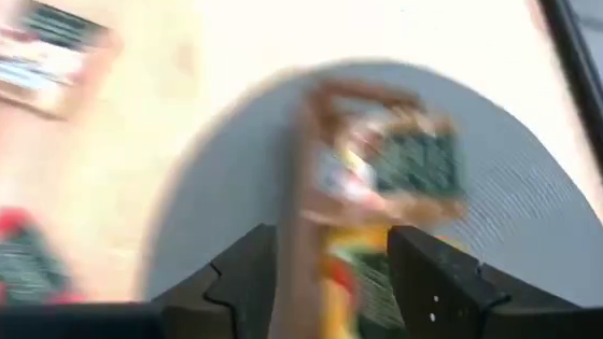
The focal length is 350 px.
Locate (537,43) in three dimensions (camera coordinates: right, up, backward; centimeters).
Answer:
(26.0, 13.9, -38.5)

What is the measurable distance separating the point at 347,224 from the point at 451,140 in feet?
0.25

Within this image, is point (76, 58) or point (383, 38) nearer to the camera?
point (76, 58)

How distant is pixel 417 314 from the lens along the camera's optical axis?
85mm

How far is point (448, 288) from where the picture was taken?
0.07 m

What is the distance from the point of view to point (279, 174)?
24.0cm

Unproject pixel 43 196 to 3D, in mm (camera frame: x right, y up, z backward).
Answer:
(-147, -15, -196)

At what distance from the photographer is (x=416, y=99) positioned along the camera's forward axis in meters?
0.21

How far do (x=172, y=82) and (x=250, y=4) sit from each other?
10.1 centimetres

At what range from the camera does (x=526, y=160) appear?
31.0 cm

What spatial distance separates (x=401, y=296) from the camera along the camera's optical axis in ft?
0.31

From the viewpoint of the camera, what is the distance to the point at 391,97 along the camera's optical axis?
21.1 cm

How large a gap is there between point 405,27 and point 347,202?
0.711ft

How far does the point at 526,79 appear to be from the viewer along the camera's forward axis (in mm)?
355

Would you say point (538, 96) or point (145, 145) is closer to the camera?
point (145, 145)

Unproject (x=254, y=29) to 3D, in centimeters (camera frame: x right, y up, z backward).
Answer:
(-3.8, 11.3, -28.3)

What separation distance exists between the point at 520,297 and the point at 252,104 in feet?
0.72

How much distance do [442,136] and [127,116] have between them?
0.20 meters

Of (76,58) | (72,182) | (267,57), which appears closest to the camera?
(72,182)

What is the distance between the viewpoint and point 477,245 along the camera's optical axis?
0.26 m

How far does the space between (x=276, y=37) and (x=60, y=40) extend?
0.15 meters

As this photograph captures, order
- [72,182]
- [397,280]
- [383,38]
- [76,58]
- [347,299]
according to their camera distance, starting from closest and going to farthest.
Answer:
[397,280], [347,299], [72,182], [76,58], [383,38]

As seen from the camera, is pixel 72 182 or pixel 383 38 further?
pixel 383 38
